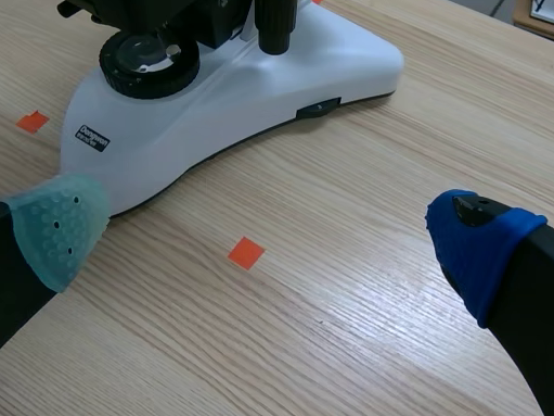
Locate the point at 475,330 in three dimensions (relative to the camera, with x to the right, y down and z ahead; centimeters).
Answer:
(13.3, 8.2, 27.8)

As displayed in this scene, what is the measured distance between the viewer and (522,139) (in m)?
0.369

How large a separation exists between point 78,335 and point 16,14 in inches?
13.44

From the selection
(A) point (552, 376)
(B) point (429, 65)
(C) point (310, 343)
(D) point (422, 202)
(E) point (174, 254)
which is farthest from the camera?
(B) point (429, 65)

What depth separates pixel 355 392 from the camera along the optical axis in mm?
258

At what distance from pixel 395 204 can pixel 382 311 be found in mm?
87

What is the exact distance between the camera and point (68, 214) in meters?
0.102

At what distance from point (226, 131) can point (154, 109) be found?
0.059m

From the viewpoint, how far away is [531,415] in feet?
0.828

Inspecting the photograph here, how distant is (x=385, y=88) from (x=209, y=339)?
25.5 cm

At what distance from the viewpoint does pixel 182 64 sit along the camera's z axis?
28.3cm

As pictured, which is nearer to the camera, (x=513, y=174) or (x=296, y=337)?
(x=296, y=337)

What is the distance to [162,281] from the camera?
0.291 metres

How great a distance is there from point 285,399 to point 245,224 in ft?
0.399

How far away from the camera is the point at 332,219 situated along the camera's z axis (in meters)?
0.320

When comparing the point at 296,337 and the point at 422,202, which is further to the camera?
the point at 422,202

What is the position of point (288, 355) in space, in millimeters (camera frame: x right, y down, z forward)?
(8, 92, 268)

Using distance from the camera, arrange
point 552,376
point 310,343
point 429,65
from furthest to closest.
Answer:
point 429,65 > point 310,343 > point 552,376

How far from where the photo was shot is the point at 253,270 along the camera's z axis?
297 millimetres

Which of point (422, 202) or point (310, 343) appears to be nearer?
point (310, 343)

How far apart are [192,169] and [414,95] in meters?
0.219

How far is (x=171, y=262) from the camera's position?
0.979 ft

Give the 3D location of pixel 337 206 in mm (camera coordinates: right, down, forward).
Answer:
(47, -1, 326)
